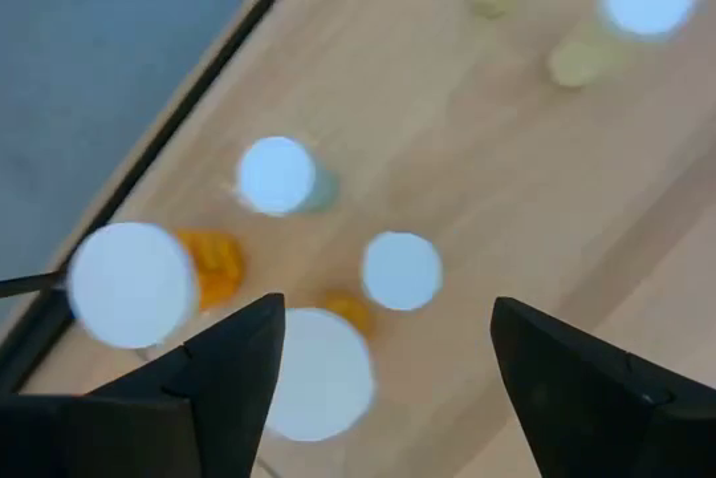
Relative to the camera, what is the 3D location of the yellowish bottle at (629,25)? Give three values in cm along the axes x right, y forward, z up.
(8.6, 13.2, 6.7)
